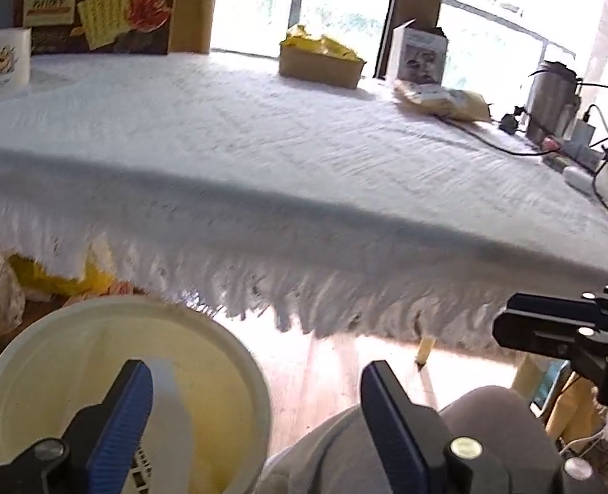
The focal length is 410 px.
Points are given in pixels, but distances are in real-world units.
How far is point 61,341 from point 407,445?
13.34 inches

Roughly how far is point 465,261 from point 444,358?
104.6cm

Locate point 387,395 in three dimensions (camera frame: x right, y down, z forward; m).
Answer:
(0.022, 0.038, 0.101)

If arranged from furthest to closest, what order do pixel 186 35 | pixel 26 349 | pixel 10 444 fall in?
pixel 186 35
pixel 26 349
pixel 10 444

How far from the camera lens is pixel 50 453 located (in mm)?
65

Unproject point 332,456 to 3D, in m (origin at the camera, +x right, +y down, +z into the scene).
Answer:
(0.030, 0.191, 0.342)

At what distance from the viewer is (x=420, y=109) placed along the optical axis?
66.4cm

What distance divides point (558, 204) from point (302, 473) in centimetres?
40.5

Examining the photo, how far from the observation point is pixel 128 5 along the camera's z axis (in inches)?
24.99

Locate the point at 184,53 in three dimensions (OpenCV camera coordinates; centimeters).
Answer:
(-23.5, -40.0, 75.2)

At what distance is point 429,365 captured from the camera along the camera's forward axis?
119.5 cm

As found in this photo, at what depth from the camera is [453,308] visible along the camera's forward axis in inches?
12.95

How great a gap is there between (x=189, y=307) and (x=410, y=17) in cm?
71.8

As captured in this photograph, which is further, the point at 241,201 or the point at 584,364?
the point at 241,201

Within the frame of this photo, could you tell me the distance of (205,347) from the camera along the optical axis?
353 millimetres

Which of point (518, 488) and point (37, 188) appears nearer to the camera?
point (518, 488)

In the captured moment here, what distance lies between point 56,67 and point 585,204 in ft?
2.672

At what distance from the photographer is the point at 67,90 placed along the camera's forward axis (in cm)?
43.2

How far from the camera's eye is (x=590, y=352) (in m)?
0.144

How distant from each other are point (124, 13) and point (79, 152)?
536mm

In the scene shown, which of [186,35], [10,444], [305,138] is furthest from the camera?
[186,35]

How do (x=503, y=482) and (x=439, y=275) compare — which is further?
(x=439, y=275)

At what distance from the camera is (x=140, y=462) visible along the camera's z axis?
0.329 meters
